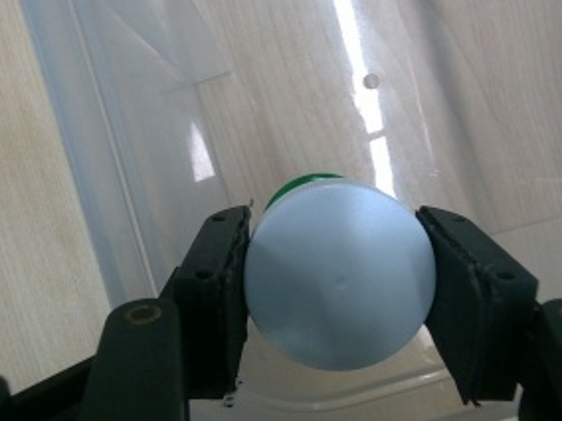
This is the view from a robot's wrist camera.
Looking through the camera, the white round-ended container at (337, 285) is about 8cm away.
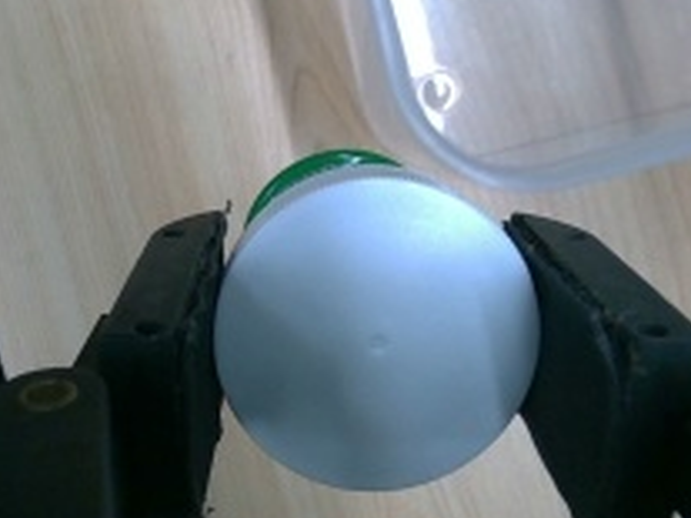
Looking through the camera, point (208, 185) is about 26cm away.
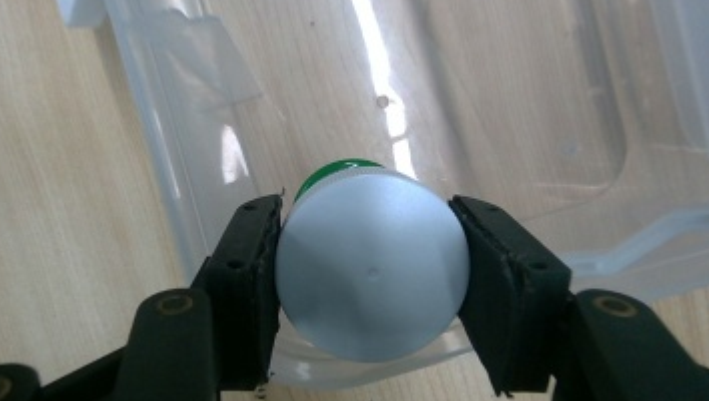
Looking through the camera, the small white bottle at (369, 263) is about 9cm away.
